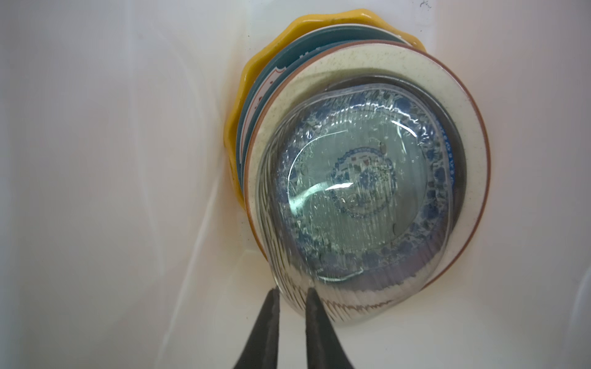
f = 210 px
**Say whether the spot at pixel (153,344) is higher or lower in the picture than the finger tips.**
Lower

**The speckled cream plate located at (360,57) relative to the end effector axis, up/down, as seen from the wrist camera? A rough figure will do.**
Up: 9 centimeters

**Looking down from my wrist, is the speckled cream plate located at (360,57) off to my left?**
No

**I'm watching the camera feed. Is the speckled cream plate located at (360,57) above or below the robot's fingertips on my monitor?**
Above

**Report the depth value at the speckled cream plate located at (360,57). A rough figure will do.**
~13 centimeters

